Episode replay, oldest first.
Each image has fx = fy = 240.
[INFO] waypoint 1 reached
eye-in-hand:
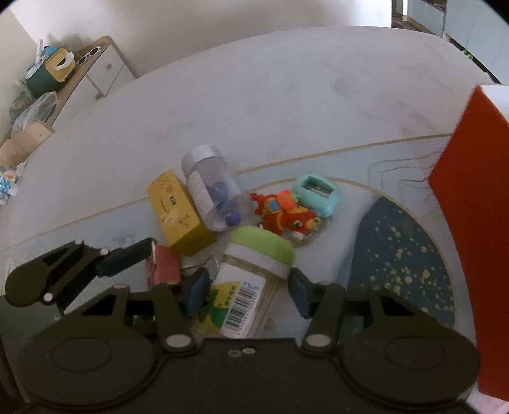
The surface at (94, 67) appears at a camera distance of 22.5 in.
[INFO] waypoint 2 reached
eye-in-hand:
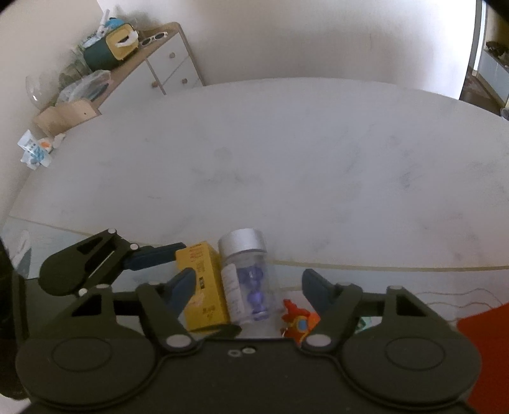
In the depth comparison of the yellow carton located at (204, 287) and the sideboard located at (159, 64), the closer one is the yellow carton.
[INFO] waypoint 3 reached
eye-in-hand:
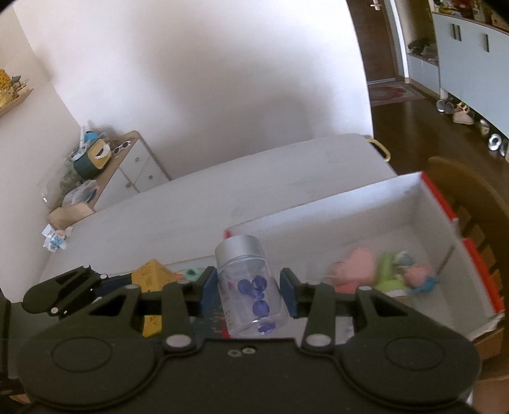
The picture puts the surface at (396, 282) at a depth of 8.3 in.
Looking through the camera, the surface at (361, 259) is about 11.0 in away.
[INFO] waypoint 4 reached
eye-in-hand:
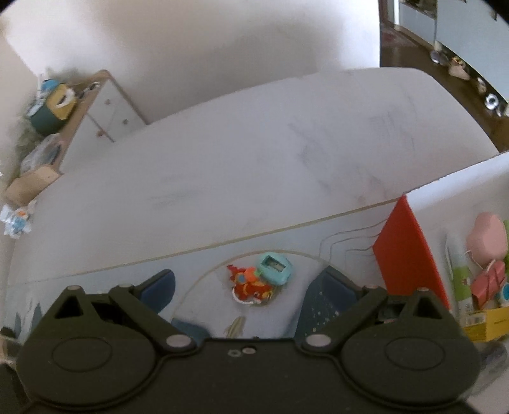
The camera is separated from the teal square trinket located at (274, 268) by 8.9 in.
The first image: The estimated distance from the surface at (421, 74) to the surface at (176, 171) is 13.2 in.
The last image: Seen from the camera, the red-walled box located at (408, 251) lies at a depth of 5.4 in.
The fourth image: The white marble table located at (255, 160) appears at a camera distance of 12.2 in.
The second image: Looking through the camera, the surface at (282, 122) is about 10.7 in away.
